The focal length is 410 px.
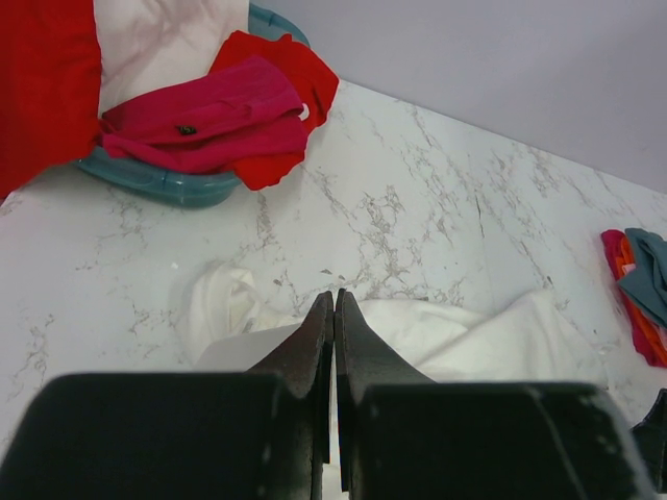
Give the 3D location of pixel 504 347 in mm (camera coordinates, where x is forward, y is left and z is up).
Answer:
(522, -213, -123)

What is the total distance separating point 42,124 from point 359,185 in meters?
0.372

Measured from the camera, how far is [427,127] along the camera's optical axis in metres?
0.719

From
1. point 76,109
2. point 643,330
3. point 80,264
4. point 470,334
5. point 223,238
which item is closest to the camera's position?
point 76,109

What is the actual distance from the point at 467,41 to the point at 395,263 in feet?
1.278

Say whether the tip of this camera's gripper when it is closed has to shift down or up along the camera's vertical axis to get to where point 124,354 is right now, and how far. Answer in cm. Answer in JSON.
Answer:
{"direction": "down", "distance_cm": 7.7}

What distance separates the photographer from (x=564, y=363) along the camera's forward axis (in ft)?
1.775

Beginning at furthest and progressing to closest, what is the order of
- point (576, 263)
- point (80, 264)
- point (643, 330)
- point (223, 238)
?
point (576, 263)
point (643, 330)
point (223, 238)
point (80, 264)

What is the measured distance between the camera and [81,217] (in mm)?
429

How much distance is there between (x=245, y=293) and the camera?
44.5 centimetres

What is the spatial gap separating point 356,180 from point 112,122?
0.317 m

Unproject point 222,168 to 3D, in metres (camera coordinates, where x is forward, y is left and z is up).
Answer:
(0.411, 0.118, 0.084)

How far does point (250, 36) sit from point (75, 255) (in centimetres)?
38.6

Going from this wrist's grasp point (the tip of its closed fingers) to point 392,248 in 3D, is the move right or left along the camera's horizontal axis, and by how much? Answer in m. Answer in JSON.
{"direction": "right", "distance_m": 0.072}

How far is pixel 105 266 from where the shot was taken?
41.1 centimetres

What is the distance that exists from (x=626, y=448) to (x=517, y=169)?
0.793 meters

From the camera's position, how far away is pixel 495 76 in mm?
690

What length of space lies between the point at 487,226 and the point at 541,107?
280mm

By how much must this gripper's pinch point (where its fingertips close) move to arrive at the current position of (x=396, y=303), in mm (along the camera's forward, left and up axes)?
(352, -72, -45)

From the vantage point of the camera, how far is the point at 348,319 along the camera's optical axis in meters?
0.114

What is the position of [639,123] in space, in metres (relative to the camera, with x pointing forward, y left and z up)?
(0.745, -0.555, 0.238)

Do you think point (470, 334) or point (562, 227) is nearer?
point (470, 334)

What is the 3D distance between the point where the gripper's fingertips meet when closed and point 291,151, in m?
0.311

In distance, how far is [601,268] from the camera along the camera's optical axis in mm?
674

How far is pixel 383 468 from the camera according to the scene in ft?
0.108

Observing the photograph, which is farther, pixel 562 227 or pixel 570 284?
pixel 562 227

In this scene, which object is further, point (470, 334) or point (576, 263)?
point (576, 263)
